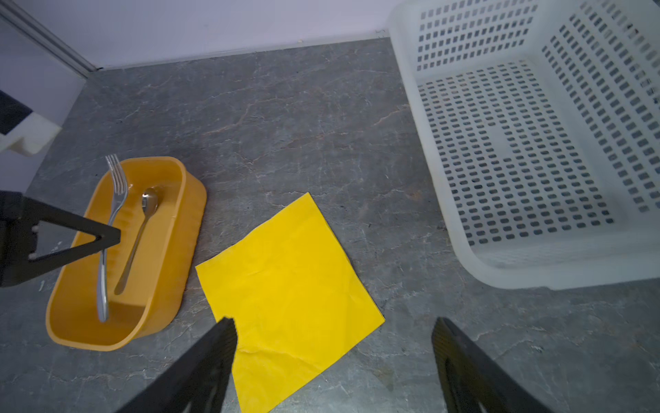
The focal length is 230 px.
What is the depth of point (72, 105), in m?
0.569
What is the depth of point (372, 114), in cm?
39.1
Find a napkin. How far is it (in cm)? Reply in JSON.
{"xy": [289, 286], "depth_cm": 31.8}
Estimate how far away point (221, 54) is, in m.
0.524
